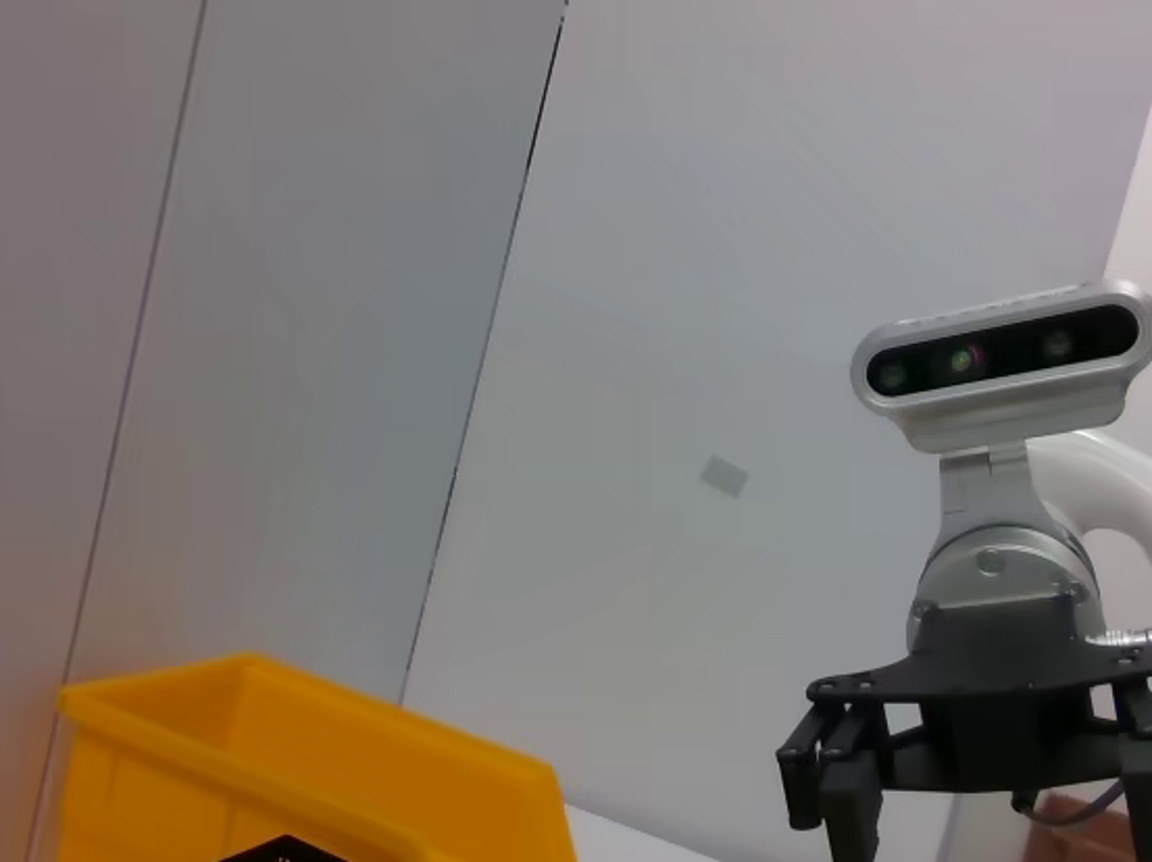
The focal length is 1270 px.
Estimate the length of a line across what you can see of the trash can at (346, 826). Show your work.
Actual size ≈ 22.6 cm
Endpoints: (60, 816), (568, 834)
Apparent size = √((568 - 60)² + (834 - 816)²) = 508 px
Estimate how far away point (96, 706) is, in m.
0.538
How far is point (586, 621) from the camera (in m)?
0.922
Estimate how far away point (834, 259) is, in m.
0.858
